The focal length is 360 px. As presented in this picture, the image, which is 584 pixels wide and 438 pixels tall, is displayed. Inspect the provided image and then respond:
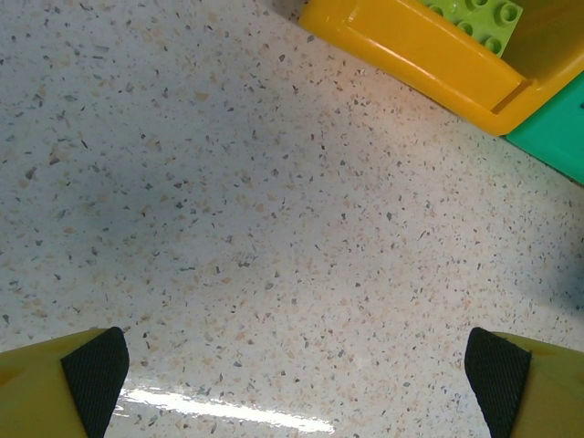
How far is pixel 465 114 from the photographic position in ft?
0.554

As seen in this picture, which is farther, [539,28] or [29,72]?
[539,28]

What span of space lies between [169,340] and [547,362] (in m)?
0.128

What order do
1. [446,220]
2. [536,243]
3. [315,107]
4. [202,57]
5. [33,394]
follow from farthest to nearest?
1. [536,243]
2. [446,220]
3. [315,107]
4. [202,57]
5. [33,394]

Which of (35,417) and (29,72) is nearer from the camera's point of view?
(35,417)

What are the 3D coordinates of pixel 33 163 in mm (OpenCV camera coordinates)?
(-94, -20, 128)

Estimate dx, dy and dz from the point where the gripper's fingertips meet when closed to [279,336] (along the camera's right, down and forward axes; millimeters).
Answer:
(-7, 20, 71)

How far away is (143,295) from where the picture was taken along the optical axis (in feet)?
0.466

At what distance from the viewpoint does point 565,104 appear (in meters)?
0.163

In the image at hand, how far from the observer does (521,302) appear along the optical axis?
0.228m

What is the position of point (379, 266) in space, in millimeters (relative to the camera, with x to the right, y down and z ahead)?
(45, 25, 185)

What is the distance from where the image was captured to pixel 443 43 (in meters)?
0.146

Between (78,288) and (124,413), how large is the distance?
2.09 inches

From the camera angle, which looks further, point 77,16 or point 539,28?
point 539,28

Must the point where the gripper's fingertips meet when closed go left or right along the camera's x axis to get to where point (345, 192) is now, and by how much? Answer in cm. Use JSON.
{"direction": "right", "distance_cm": 2.5}

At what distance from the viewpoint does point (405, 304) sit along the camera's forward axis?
192mm

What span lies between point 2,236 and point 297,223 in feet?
0.374

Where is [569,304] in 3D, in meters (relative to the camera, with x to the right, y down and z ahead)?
(0.196, 0.060, 0.247)

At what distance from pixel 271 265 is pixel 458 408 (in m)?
0.148

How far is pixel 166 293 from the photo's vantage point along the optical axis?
0.477 ft

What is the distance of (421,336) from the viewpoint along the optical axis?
19.6 centimetres

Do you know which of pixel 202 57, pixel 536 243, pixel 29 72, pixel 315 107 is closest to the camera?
pixel 29 72

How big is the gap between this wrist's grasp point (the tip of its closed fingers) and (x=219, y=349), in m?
0.072

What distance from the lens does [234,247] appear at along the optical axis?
15.6 cm

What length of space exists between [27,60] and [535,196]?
281 mm

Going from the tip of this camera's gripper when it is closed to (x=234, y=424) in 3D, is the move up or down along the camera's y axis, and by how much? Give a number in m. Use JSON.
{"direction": "down", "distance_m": 0.057}

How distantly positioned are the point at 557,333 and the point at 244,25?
0.906ft
